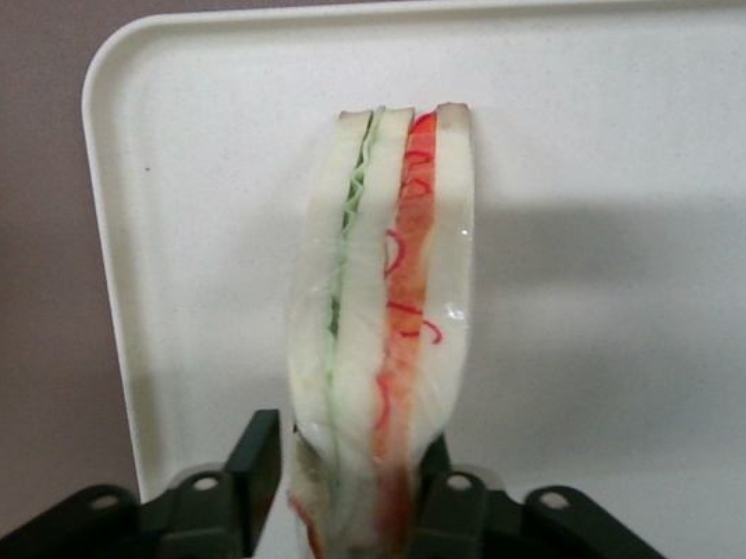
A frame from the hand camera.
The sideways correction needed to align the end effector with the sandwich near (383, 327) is 1 cm to the right.
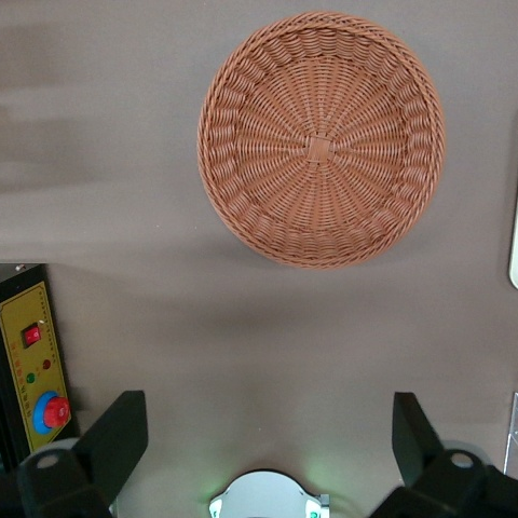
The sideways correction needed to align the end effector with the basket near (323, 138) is 4 cm to the right.
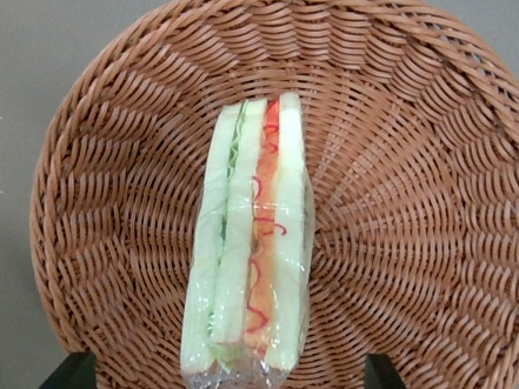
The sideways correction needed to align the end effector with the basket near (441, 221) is 12 cm to the right.
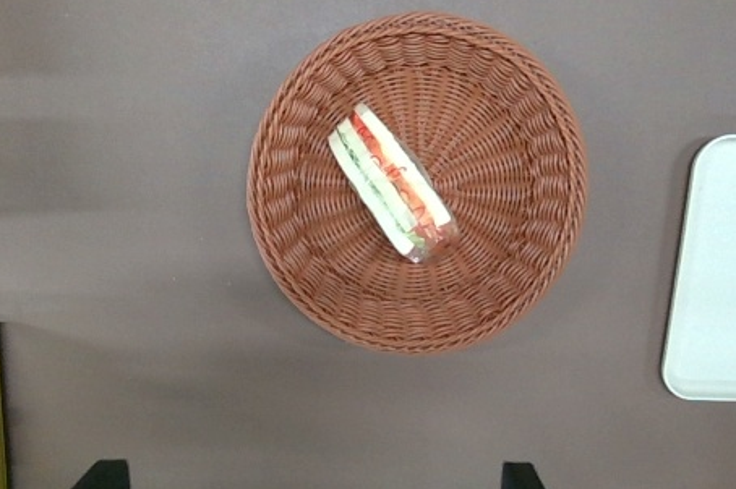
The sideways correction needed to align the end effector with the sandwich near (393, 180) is 3 cm to the right.
